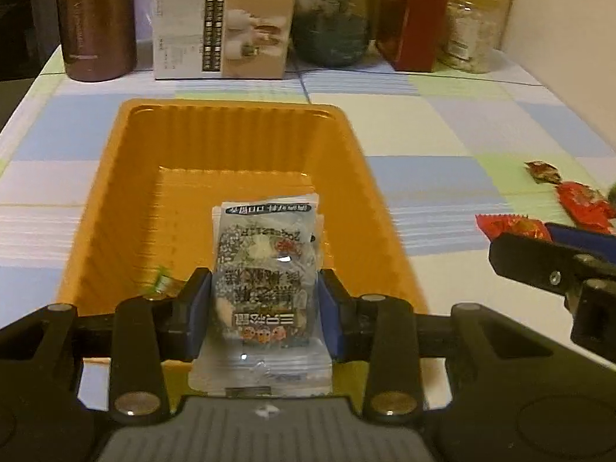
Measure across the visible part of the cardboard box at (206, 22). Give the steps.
True span: about 18.2 cm
Edge pixels: (151, 22), (290, 22)
Apparent span = 290 - 151 = 139 px
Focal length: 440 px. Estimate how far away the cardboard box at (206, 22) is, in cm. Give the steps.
Distance from the camera = focal length * true span / apparent span = 440 * 18.2 / 139 = 57.6 cm
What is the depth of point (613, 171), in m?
0.47
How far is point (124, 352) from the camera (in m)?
0.07
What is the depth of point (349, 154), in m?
0.36
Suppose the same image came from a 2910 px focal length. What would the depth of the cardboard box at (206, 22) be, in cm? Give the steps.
Distance from the camera = focal length * true span / apparent span = 2910 * 18.2 / 139 = 381.0 cm
